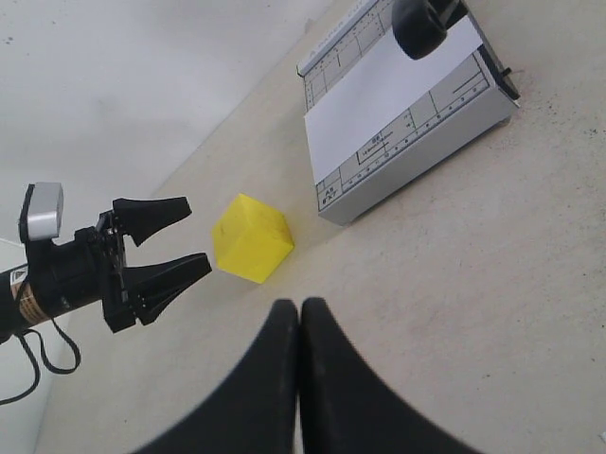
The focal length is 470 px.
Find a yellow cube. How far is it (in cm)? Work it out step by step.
Pixel: (251, 234)
Endpoints: (229, 271), (274, 208)
Span in pixels = √((274 − 229)² + (271 − 208)²) = 77 px
True span ≈ 8.4 cm
Depth = focal length × true span / span in pixels = 470 × 8.4 / 77 = 51.3 cm
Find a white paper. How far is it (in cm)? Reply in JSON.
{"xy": [385, 82], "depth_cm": 41.3}
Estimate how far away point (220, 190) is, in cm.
70.4
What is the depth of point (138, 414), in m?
0.622
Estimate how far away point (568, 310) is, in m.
0.263
